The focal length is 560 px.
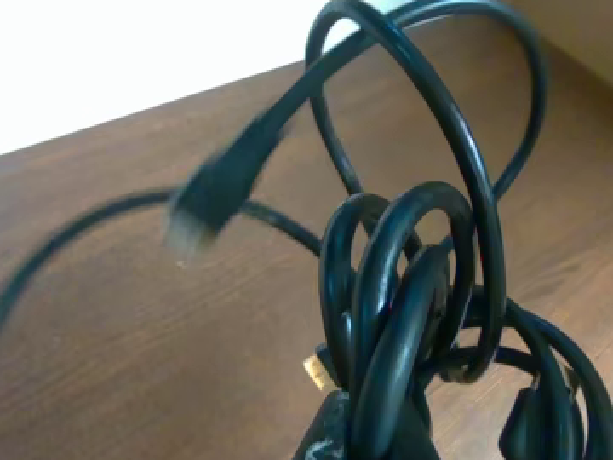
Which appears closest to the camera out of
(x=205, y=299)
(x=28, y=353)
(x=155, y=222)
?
(x=28, y=353)

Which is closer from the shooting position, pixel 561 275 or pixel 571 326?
pixel 571 326

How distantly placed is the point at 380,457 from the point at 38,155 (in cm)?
56.3

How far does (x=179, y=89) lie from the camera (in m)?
0.631

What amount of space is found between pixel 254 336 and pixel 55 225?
20.3 cm

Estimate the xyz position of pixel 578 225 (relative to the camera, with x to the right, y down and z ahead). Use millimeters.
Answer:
(312, -5, 602)

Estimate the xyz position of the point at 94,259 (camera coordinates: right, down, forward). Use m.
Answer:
(-0.177, 0.025, 0.496)

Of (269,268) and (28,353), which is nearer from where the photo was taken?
(28,353)

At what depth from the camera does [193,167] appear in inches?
22.79

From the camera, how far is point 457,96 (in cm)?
72.7

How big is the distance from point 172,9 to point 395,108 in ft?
0.929

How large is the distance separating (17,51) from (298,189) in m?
0.271

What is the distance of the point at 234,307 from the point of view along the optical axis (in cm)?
48.2

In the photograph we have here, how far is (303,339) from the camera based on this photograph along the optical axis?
471mm

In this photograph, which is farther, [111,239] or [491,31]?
[491,31]

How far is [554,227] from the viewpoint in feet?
1.956

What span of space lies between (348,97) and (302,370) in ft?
1.210

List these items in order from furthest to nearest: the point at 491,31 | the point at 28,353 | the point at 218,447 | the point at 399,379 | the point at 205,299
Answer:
the point at 491,31 → the point at 205,299 → the point at 28,353 → the point at 218,447 → the point at 399,379

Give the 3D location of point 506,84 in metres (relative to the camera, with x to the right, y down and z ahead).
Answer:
(0.288, -0.210, 0.765)

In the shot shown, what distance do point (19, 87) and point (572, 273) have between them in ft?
1.839

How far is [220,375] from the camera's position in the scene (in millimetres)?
442

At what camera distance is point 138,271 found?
49.4 centimetres

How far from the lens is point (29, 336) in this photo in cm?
44.7
